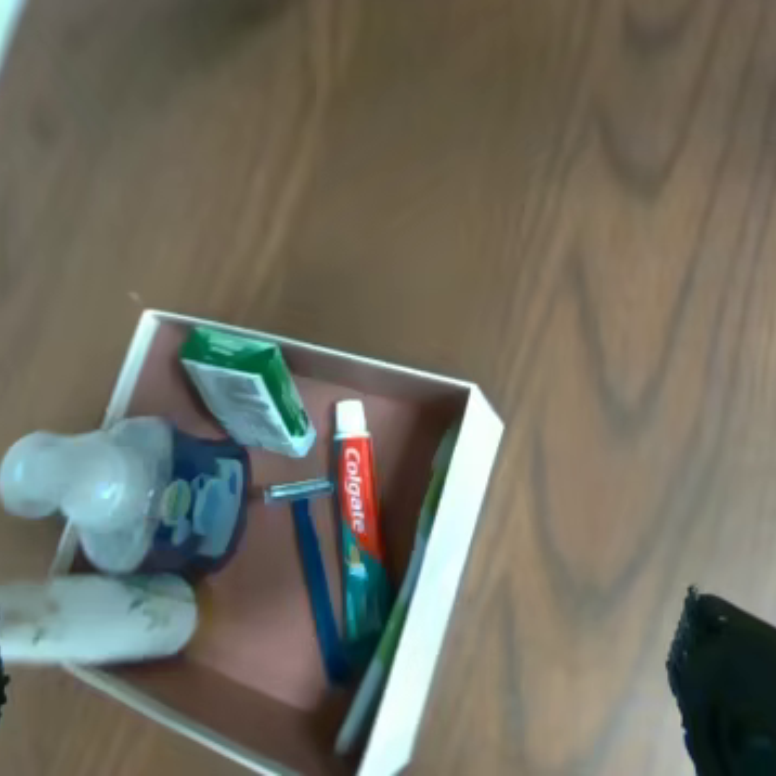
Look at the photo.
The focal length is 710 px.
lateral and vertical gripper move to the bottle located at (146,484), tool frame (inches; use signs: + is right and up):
-3, -5
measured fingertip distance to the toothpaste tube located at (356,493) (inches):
12
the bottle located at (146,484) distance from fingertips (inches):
10
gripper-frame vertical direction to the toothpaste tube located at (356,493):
down
